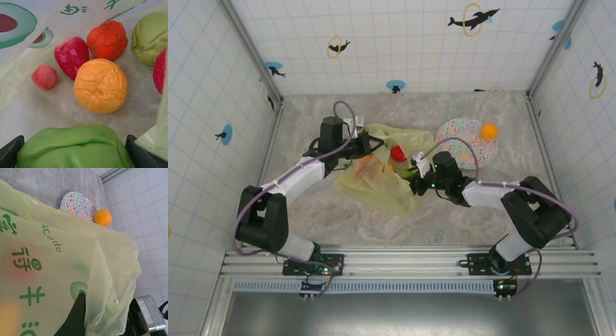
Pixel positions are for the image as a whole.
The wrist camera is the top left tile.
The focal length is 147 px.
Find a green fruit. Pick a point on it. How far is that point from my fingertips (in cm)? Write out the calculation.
Where the fingertips would meet: pixel (75, 143), depth ≈ 9.5 cm
Green fruit: pixel (73, 159), depth ≈ 6.1 cm
Ahead = object depth - fingertip depth = 6.1 - 9.5 = -3.4 cm
Right of the fingertips ≈ -0.2 cm
Down from the fingertips ≈ -0.6 cm
Straight-line distance = √(ahead² + right² + down²) = √((-3.4)² + (-0.2)² + (-0.6)²) = 3.5 cm
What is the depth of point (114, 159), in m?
0.07
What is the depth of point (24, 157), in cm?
7.6
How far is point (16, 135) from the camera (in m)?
0.23
